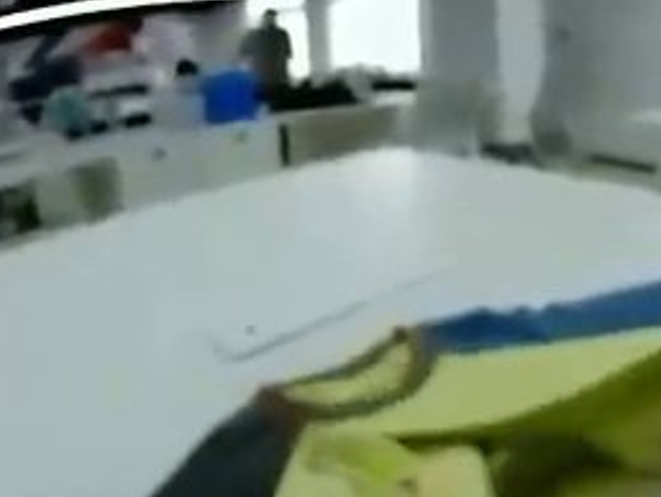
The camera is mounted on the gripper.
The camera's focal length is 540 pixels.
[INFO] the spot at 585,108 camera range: 442cm
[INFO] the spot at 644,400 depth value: 21cm
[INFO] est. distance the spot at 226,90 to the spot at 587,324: 247cm
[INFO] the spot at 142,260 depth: 68cm
